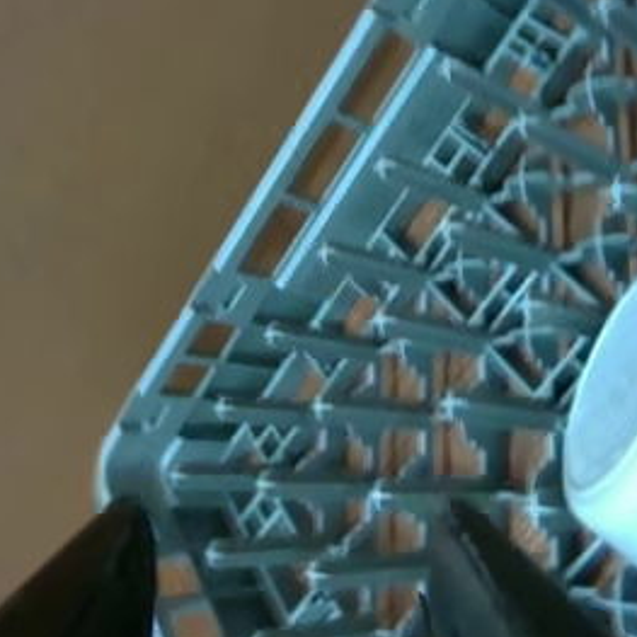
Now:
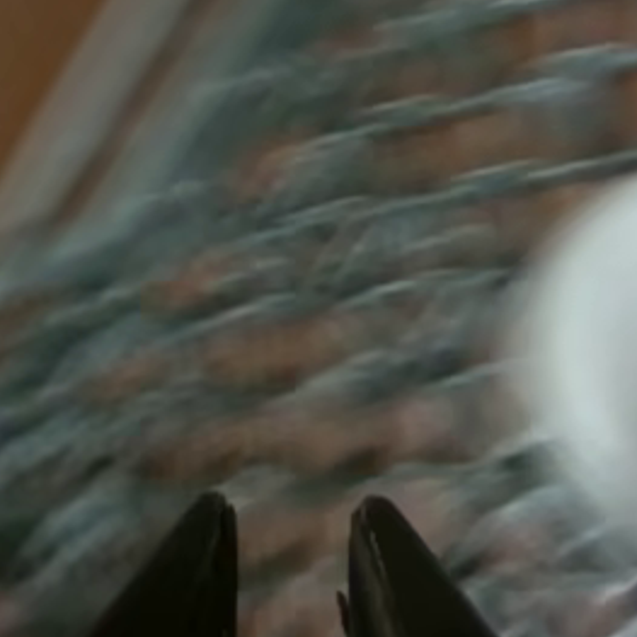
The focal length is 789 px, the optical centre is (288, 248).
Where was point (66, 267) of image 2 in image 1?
[254, 305]
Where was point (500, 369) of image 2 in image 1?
hidden
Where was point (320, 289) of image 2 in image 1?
[452, 335]
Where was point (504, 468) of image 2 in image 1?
hidden
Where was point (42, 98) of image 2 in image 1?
[241, 168]
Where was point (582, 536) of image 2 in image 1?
out of view
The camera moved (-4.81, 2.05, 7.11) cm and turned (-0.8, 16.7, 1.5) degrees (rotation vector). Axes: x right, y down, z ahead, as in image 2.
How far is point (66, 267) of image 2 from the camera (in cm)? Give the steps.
Match in image 1: (254, 305)
Lens distortion: small
With the camera's turn undone = (254, 305) rotated by (0.8, -16.7, -1.5) degrees = (15, 301)
Parallax in x = 15 - 66 = -51 px
Pixels from centre = 15 - 288 = -273 px
Depth = (focal length * move right - pixels from centre * move ahead) / parallax = (789 * (-4.81) - (-273) * 7.11) / (-51) = (-3795.09 - (-1941.03)) / (-51) = -1854.06 / (-51) = 36.4 cm
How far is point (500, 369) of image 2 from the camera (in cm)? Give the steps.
Match in image 1: hidden, so can't triangulate
Depth ≈ 29.5 cm
